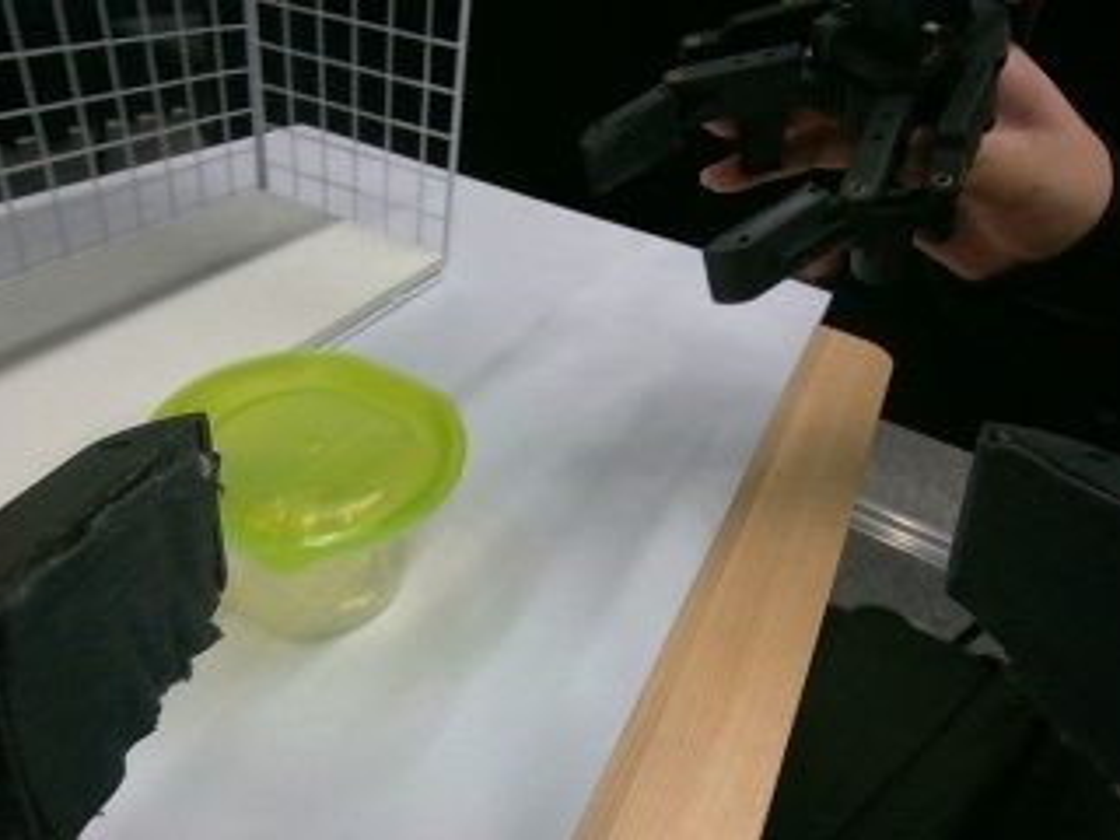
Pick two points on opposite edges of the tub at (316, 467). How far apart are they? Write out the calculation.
Actual size ~ 10.2 cm
Edge pixels: (282, 356), (381, 610)
Size in pixels = sqrt((381 - 282)**2 + (610 - 356)**2) = 273 px
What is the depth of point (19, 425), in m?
0.311
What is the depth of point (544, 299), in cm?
49.3
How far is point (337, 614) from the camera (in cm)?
26.2
